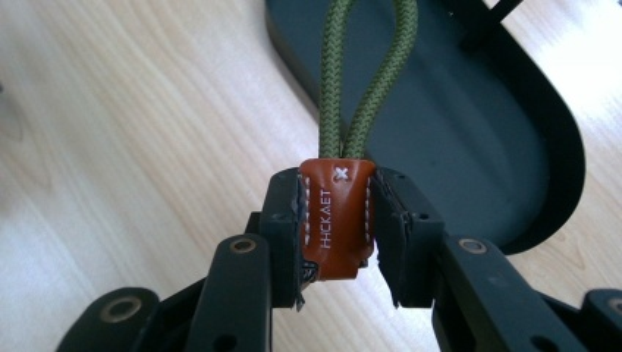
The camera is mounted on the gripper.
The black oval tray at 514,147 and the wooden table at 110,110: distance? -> 31.3 cm
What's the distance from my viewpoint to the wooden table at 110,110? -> 22.7 cm
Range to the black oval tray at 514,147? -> 26.0 cm
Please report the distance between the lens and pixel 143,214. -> 21.7 cm
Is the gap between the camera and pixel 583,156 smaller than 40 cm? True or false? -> true
